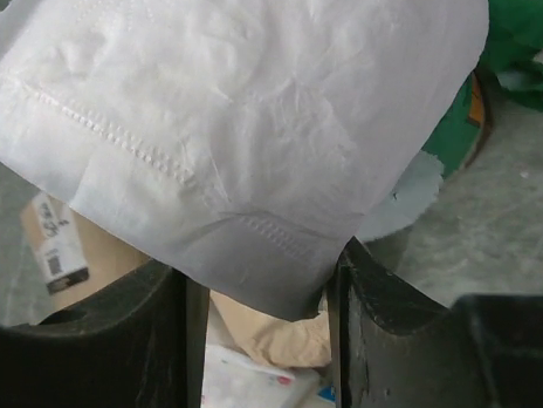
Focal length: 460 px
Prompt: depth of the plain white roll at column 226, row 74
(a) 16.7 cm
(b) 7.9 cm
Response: (b) 7.9 cm

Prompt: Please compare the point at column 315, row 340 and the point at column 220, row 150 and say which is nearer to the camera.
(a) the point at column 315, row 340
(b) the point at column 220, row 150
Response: (b) the point at column 220, row 150

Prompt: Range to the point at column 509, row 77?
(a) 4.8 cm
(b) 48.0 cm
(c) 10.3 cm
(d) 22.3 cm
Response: (d) 22.3 cm

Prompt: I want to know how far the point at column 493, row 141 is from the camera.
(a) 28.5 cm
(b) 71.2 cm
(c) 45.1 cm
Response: (a) 28.5 cm

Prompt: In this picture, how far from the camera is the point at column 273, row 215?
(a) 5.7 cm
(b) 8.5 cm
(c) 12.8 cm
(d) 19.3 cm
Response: (b) 8.5 cm

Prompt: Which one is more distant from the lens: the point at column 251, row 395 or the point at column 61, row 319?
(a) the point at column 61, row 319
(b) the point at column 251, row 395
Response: (b) the point at column 251, row 395

